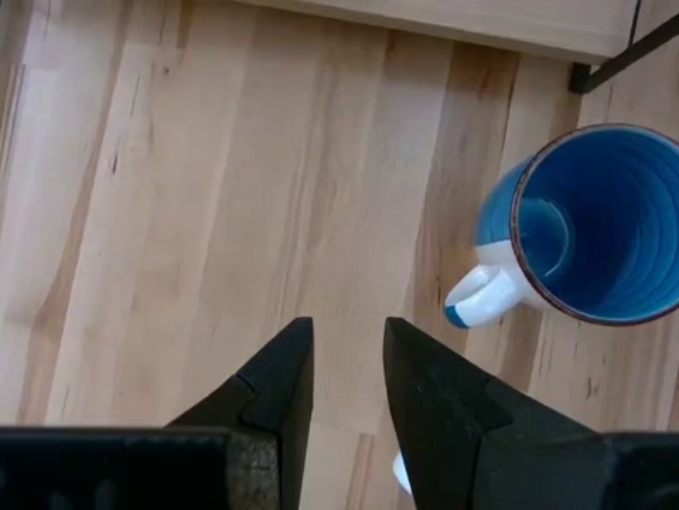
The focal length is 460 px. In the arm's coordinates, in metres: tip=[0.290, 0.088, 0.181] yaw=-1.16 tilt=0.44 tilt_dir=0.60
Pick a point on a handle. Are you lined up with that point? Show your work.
Handle: pixel (487, 292)
Where the gripper would land: (356, 311)
Error right in the image ≈ 0.062 m
Error up in the image ≈ 0.012 m
Image right, in the arm's axes = (cos(yaw), sin(yaw)) = (cos(-1.16), sin(-1.16)) = (0.399, -0.917)
Image up, in the arm's axes = (-sin(yaw), cos(yaw)) = (0.917, 0.399)
Move = error right · image right + error up · image up = 0.062 · (0.399, -0.917) + 0.012 · (0.917, 0.399) = (0.036, -0.052) m
New position = tip + move = (0.290, 0.088) + (0.036, -0.052) = (0.326, 0.036) m
Distance to move = √(0.036² + (-0.052)²) = 0.063 m
Lined up (within 0.02 m)? 0.063 ≥ 0.02, so no
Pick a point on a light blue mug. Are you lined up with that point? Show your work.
Light blue mug: pixel (600, 224)
Where the gripper would land: (356, 311)
Error right in the image ≈ 0.138 m
Error up in the image ≈ 0.050 m
Image right, in the arm's axes = (cos(yaw), sin(yaw)) = (cos(-1.16), sin(-1.16)) = (0.399, -0.917)
Image up, in the arm's axes = (-sin(yaw), cos(yaw)) = (0.917, 0.399)
Move = error right · image right + error up · image up = 0.138 · (0.399, -0.917) + 0.050 · (0.917, 0.399) = (0.101, -0.107) m
New position = tip + move = (0.290, 0.088) + (0.101, -0.107) = (0.391, -0.019) m
Distance to move = √(0.101² + (-0.107)²) = 0.147 m
Lined up (within 0.02 m)? 0.147 ≥ 0.02, so no
